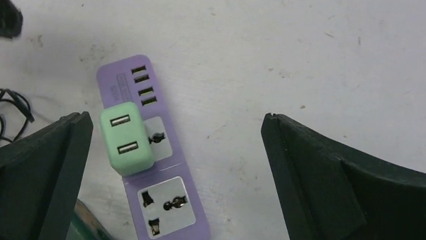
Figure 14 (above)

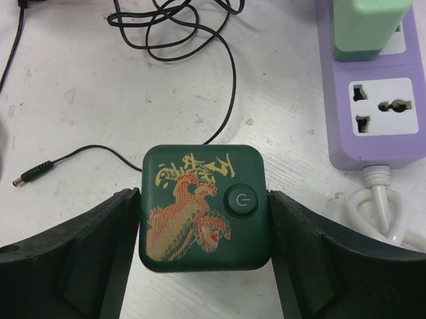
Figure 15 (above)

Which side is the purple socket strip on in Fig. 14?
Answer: Left.
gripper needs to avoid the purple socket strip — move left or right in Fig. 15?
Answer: Left.
